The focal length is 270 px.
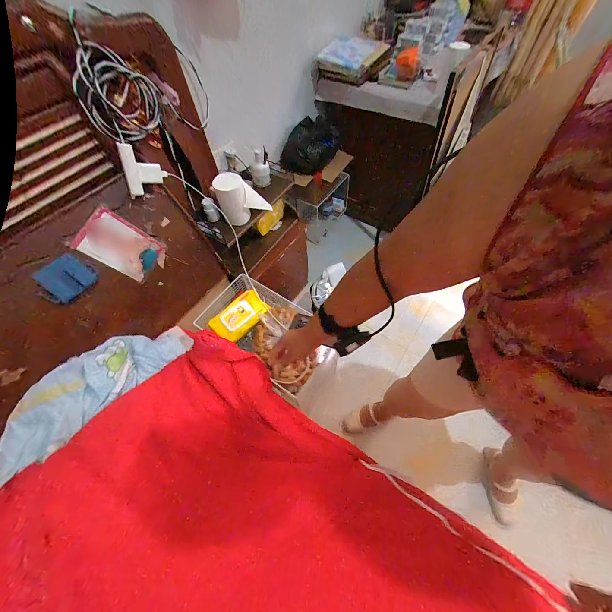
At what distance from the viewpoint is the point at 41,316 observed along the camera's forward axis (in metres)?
0.642

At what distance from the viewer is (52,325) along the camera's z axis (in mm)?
659

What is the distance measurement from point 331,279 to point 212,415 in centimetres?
73.7

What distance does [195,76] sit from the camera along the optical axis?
2.448ft

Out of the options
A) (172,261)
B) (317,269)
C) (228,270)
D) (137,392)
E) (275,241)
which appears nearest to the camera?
(137,392)

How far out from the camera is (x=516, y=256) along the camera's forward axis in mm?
196

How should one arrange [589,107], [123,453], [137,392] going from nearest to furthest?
[589,107]
[123,453]
[137,392]

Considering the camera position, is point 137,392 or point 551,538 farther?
point 551,538

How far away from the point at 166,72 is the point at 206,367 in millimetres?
770

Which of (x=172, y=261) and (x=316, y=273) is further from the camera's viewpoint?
(x=316, y=273)

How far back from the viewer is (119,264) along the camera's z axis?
28.15 inches

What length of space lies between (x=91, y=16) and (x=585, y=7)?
842mm

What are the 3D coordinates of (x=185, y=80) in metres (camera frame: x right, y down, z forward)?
(-0.328, -0.612, 0.723)

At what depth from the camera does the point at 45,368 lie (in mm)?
660

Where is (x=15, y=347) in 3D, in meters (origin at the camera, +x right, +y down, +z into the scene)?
(-0.678, 0.097, 0.621)

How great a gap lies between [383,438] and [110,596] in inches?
36.82

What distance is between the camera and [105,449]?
612 mm

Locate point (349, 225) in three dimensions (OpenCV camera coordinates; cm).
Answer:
(30.9, -57.0, 189.6)

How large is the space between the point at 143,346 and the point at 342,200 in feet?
4.681

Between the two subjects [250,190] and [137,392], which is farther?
[250,190]

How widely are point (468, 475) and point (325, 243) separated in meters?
1.351

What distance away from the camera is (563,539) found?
32.18 inches

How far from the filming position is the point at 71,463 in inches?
22.64
